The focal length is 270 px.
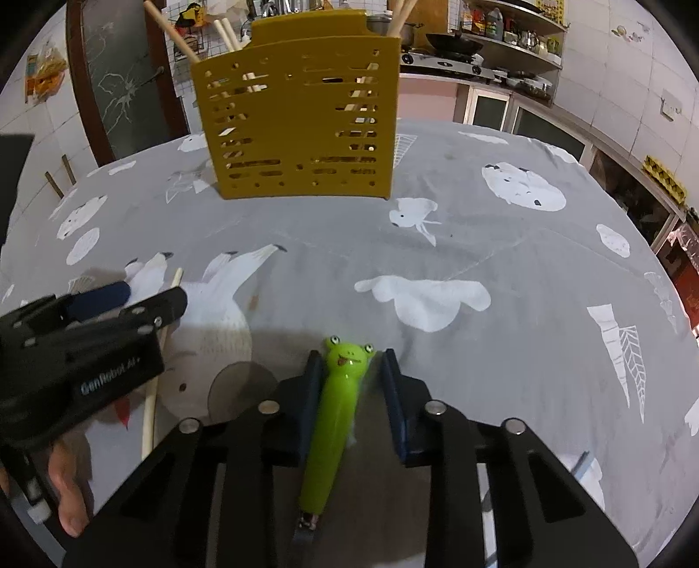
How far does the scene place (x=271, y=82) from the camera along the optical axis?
0.141 metres

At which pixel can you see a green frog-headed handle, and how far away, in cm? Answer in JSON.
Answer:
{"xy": [336, 411], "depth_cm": 10.0}

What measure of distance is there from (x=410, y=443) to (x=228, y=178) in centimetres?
23.0

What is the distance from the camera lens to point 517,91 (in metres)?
1.037

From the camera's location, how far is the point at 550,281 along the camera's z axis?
154 millimetres

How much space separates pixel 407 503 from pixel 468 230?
0.177m

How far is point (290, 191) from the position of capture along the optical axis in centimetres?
21.3

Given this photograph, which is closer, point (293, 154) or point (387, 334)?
point (387, 334)

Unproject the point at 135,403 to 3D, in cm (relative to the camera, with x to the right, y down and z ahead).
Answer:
(-12.1, 6.5, 10.4)

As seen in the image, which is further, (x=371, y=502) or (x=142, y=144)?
(x=142, y=144)

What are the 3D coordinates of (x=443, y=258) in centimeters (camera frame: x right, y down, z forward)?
(6.0, -1.8, 16.6)

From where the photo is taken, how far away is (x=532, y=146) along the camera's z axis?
318 mm

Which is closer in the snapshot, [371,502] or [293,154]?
[371,502]

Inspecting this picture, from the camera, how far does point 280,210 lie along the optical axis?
0.200m

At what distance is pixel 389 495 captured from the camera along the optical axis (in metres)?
0.086

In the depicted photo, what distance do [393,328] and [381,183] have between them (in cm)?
12.4

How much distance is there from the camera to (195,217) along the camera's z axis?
0.202 metres

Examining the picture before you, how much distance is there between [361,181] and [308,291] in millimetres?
106
